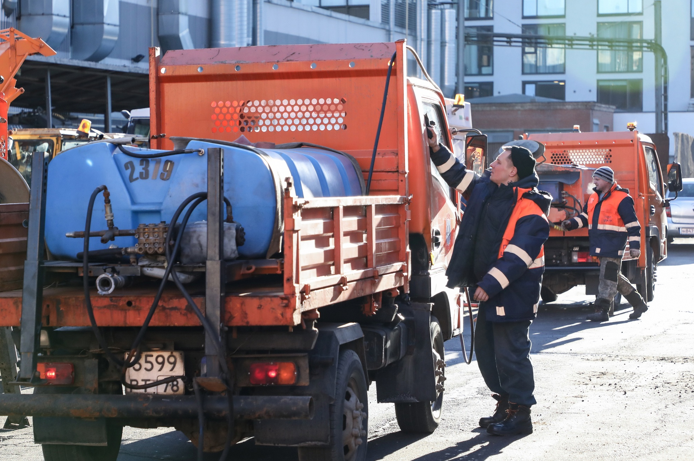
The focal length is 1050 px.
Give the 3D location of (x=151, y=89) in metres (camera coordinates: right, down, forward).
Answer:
(-1.34, -0.97, 7.17)

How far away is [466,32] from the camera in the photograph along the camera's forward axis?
51184 mm

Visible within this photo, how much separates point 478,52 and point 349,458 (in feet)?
205

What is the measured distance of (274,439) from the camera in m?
5.15

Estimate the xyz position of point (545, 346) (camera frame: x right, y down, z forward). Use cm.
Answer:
(215, 126, 1137)

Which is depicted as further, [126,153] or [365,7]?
[365,7]

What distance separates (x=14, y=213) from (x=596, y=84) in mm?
61898

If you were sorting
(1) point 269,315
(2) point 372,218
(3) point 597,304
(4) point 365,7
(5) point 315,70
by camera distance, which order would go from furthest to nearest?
1. (4) point 365,7
2. (3) point 597,304
3. (5) point 315,70
4. (2) point 372,218
5. (1) point 269,315

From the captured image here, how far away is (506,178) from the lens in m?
7.31

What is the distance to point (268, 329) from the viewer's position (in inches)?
203

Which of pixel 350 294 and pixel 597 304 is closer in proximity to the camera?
pixel 350 294

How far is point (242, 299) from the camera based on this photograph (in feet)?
16.1

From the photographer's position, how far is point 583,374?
9.54 metres

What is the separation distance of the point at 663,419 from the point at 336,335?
3312mm

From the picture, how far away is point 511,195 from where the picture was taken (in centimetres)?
733

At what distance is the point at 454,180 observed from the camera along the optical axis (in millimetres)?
7414

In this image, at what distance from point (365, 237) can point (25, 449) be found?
2.79 metres

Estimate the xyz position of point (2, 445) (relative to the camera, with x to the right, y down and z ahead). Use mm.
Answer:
(-2318, 1449, 6938)

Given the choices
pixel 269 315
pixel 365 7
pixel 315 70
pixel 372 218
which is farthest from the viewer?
pixel 365 7

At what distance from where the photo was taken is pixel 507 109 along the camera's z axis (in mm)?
46278

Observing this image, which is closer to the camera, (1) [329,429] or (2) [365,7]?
(1) [329,429]

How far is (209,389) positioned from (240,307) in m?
0.43

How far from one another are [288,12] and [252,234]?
2685 cm
